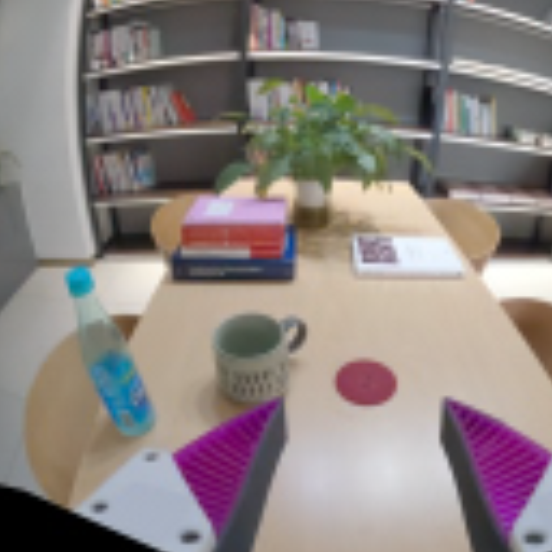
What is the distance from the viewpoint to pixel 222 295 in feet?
2.364

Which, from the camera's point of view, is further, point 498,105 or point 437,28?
point 498,105

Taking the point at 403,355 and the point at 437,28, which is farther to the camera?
the point at 437,28

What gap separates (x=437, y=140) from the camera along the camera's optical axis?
6.067ft

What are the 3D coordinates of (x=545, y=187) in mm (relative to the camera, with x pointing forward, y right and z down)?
(2217, 1964, -657)

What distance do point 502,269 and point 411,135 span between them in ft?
3.528

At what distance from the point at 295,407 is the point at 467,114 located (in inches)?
82.58

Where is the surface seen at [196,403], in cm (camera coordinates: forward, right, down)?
(49.4, -11.6, 17.3)

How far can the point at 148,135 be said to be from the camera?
1.977 metres

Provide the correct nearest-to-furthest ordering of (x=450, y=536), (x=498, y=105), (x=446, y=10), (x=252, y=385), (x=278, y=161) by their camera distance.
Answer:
(x=450, y=536) → (x=252, y=385) → (x=278, y=161) → (x=446, y=10) → (x=498, y=105)

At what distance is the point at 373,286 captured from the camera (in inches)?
28.49

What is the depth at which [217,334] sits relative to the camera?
0.493 meters

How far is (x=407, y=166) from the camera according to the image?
2.234 meters

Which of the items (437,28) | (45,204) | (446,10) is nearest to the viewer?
(446,10)

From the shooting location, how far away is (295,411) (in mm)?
476

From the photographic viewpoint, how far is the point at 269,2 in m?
1.807

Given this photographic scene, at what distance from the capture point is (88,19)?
1650mm

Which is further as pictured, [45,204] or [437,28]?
[45,204]

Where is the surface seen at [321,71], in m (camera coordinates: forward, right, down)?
(2.003, 0.219, -1.215)

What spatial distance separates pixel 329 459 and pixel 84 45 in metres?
2.442

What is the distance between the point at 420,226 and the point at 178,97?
172.6 cm

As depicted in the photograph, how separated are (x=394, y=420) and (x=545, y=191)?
2.617 metres

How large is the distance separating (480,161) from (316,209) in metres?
1.874
